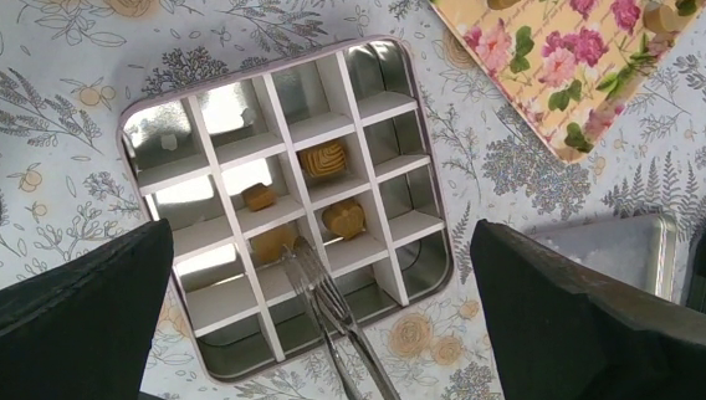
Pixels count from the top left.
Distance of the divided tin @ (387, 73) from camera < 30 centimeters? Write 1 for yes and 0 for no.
0
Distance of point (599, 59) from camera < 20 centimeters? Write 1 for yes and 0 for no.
0
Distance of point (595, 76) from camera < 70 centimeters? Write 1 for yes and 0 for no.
1
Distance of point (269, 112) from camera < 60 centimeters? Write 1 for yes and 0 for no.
1
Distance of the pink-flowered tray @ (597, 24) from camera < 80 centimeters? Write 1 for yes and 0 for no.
1
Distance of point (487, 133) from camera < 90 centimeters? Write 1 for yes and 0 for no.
1
